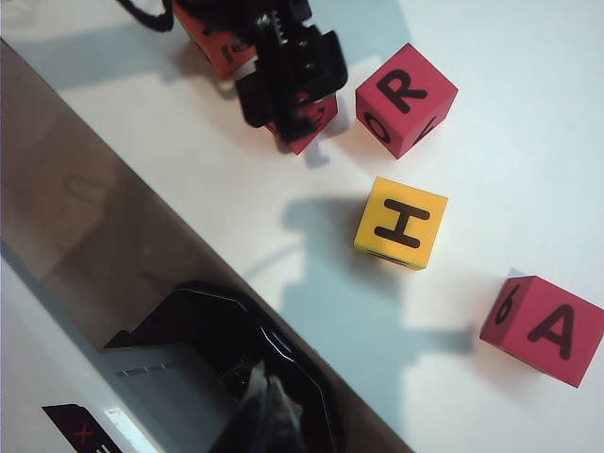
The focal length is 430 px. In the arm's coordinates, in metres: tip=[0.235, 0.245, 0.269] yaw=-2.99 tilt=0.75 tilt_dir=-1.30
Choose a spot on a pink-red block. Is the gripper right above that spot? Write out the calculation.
Pink-red block: pixel (322, 112)
Spot straight below the gripper: (333, 334)
Gap right in the image ≈ -0.008 m
Gap up in the image ≈ 0.167 m
Image right, in the arm's axes = (cos(yaw), sin(yaw)) = (cos(-2.99), sin(-2.99)) = (-0.989, -0.151)
Image up, in the arm's axes = (-sin(yaw), cos(yaw)) = (0.151, -0.989)
Move = gap right × image right + gap up × image up = -0.008 × (-0.989, -0.151) + 0.167 × (0.151, -0.989) = (0.033, -0.164) m
New position = tip + move = (0.235, 0.245) + (0.033, -0.164) = (0.268, 0.081) m
Distance to move = √(0.033² + (-0.164)²) = 0.167 m
Lined up (within 0.02 m)? 0.167 ≥ 0.02, so no
